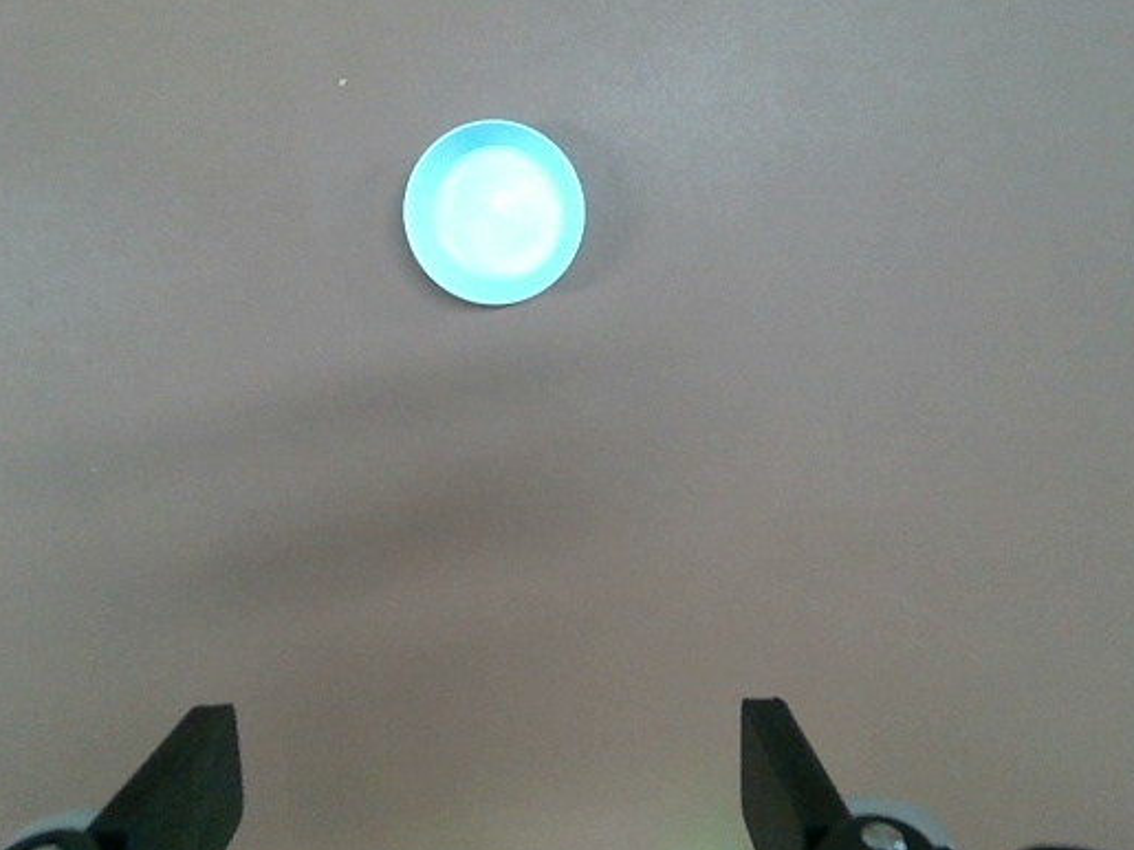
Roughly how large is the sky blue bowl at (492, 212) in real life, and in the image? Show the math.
Actual size ≈ 12.4 cm
Opposite edges: (493, 120), (493, 304)
Size in the image = 304 − 120 = 184 px
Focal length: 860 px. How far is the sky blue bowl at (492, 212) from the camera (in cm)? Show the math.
Depth = focal length × actual size ÷ size in the image = 860 × 12.4 ÷ 184 = 58.0 cm
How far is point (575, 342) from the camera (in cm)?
62.4
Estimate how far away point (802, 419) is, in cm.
63.4
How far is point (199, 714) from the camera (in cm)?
14.3
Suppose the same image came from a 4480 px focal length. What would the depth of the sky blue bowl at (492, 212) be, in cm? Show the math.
Depth = focal length × actual size ÷ size in the image = 4480 × 12.4 ÷ 184 = 301.9 cm
